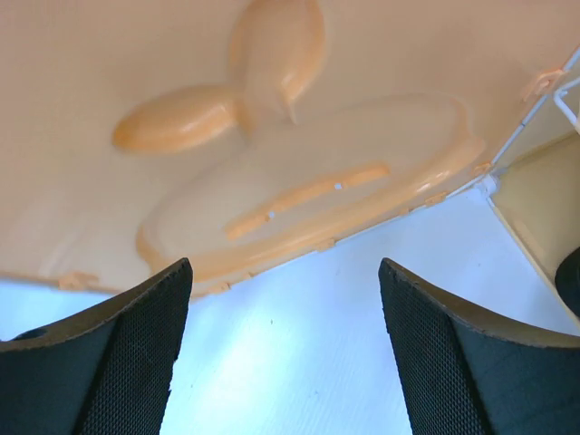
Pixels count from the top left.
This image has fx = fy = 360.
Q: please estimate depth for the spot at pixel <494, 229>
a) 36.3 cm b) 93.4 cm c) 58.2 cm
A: a)
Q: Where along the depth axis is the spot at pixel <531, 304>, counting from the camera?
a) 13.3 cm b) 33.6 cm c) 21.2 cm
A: b)
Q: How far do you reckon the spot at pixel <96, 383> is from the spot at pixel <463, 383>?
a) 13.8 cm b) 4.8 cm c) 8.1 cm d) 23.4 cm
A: c)
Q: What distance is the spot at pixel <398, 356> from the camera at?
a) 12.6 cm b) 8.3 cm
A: a)
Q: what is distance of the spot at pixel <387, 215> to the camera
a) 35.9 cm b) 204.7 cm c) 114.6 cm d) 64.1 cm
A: a)
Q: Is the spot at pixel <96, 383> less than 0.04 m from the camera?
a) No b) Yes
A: a)
